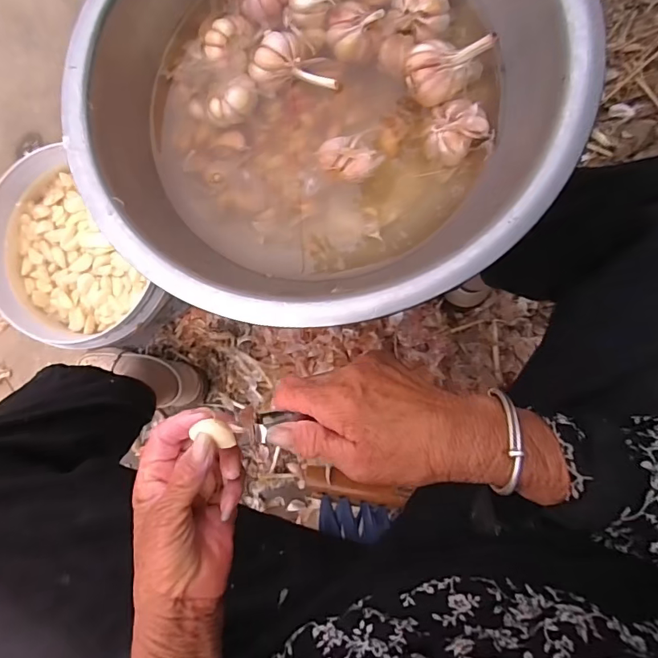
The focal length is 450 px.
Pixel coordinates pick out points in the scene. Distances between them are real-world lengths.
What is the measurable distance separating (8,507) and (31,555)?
43mm

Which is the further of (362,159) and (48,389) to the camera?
(48,389)

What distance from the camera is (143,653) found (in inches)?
11.48

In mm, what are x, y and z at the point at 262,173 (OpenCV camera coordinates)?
(-66, -151, 419)

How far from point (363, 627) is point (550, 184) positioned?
306mm

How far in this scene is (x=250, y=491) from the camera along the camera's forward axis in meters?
0.800

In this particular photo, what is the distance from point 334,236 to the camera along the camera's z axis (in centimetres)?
41.2

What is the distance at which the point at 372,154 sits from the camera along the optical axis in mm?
395

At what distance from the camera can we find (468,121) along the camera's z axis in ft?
1.250

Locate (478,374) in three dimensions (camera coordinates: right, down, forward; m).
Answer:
(0.223, 0.064, 0.745)

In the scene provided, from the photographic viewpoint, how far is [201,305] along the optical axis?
1.017 feet

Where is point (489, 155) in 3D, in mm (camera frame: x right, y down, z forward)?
(131, -148, 389)

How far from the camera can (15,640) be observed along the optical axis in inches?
13.12

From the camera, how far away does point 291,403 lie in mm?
301

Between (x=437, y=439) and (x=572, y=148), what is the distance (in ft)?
0.664

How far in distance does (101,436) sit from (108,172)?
28.6cm

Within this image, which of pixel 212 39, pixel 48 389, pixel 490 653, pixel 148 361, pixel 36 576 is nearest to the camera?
pixel 490 653

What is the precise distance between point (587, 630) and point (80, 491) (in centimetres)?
39.2

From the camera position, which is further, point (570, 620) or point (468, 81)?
point (468, 81)

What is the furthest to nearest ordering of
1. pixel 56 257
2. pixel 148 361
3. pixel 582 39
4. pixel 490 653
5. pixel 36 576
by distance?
pixel 148 361 > pixel 56 257 > pixel 36 576 > pixel 582 39 > pixel 490 653

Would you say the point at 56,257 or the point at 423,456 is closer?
the point at 423,456

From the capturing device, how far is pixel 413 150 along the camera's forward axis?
1.323ft

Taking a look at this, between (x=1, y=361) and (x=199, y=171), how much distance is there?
26.39 inches
